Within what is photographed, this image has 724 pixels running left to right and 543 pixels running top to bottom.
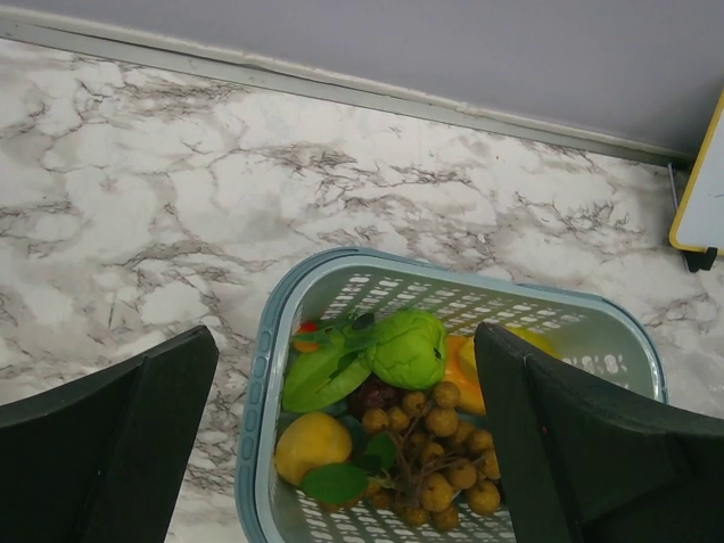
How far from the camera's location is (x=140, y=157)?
445mm

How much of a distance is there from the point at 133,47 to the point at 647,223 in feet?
2.180

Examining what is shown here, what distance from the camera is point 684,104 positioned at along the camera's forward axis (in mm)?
562

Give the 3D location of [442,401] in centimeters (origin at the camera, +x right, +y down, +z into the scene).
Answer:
(6.3, 10.2, 34.8)

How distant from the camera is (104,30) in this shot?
0.472 meters

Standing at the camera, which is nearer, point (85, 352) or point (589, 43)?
point (85, 352)

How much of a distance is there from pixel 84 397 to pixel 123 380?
0.034 ft

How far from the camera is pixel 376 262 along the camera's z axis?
0.294 meters

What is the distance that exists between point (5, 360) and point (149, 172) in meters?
0.207

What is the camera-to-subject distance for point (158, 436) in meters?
0.106

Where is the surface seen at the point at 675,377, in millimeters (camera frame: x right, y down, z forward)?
(390, 132, 543)

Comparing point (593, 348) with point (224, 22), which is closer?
point (593, 348)

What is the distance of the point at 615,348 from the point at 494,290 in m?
0.120

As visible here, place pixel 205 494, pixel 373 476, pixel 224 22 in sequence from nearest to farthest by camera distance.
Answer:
1. pixel 373 476
2. pixel 205 494
3. pixel 224 22

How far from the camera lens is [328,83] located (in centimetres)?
52.8

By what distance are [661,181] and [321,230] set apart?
499 millimetres

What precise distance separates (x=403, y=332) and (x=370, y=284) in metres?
0.054

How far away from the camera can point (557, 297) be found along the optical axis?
32.6 centimetres

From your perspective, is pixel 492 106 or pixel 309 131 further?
pixel 492 106

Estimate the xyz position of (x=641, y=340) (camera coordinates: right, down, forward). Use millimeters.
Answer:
(209, 52, 329)

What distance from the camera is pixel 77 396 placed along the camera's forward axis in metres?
0.085

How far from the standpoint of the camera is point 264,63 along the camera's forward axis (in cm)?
51.2

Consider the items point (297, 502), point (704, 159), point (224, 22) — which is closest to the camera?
point (297, 502)
